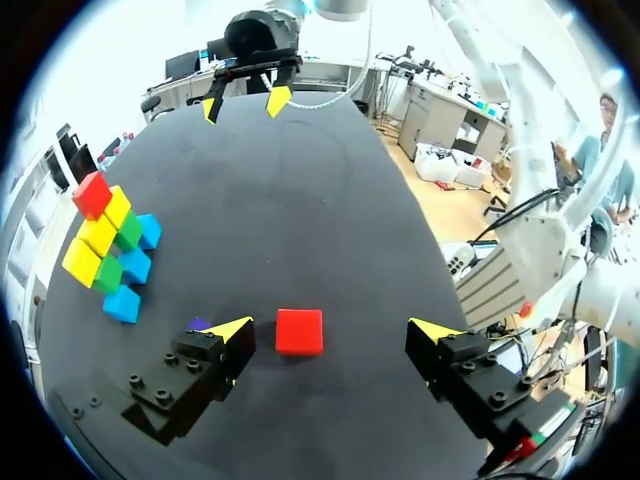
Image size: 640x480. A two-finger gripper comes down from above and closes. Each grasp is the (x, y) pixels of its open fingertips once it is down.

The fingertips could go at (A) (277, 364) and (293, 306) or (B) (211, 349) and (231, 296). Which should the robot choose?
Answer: A

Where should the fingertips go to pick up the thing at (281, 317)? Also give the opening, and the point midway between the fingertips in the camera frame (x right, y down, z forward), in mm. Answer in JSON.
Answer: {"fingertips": [[265, 334], [335, 336]], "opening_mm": 54, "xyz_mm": [-23, 70, 149]}

